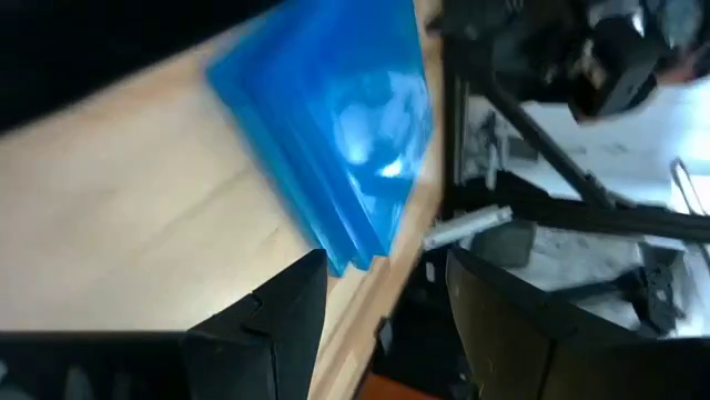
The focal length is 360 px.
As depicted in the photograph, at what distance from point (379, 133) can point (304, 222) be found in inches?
2.85

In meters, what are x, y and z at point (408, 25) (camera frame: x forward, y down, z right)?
(0.237, -0.118, 0.034)

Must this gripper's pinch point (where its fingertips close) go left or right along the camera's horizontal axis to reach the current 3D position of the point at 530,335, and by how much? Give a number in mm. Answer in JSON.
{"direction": "right", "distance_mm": 21}

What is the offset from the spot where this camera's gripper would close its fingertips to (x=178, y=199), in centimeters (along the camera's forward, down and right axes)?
(3.7, -2.1, -8.3)

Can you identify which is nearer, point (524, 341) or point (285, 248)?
point (524, 341)

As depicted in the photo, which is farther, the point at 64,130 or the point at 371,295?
the point at 371,295

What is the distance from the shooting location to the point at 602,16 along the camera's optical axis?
0.215 metres

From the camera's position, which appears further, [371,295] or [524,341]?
[371,295]

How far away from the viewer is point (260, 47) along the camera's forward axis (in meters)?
0.153

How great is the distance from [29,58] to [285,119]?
0.085m

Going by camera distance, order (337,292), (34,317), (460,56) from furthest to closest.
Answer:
1. (460,56)
2. (337,292)
3. (34,317)

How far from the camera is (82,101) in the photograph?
11.0 centimetres

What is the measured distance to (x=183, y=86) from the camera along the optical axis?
0.463 ft

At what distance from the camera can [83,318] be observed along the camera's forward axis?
0.119 meters

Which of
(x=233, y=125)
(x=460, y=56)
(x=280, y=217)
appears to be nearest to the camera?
(x=233, y=125)

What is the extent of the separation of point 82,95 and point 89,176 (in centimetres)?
2.5

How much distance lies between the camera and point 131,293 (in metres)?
0.133

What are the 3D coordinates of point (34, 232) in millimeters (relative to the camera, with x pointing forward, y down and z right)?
(104, 8, -95)

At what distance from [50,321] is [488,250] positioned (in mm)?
2489

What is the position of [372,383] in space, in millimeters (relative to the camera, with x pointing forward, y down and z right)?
(393, 197, 16)

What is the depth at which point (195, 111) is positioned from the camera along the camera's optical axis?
5.83 inches

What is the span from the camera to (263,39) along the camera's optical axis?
156mm

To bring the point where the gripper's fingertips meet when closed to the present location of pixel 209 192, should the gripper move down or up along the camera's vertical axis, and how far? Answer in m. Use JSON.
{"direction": "up", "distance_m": 0.024}

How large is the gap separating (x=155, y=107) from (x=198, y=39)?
0.112 feet

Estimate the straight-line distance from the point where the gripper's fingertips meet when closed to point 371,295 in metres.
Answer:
0.261

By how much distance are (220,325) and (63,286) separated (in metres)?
0.087

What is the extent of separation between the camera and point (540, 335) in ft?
0.200
